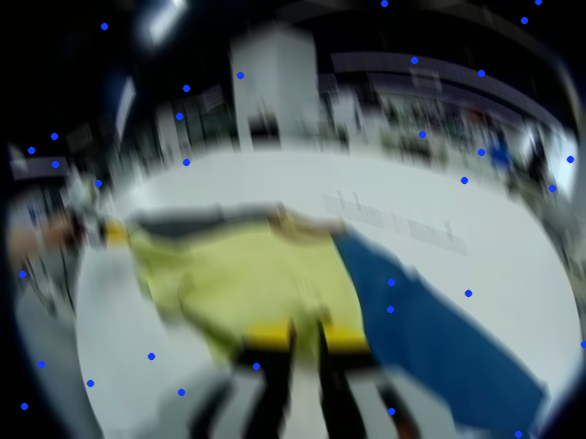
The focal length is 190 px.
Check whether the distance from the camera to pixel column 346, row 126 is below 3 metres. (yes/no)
yes

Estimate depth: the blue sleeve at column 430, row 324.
around 0.16 metres

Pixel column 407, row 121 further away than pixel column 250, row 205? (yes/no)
yes

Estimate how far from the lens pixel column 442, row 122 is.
around 3.56 metres

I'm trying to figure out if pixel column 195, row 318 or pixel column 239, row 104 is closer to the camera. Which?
pixel column 195, row 318

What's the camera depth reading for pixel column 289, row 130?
around 2.44 metres

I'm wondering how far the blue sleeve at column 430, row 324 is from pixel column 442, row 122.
around 5.89 metres

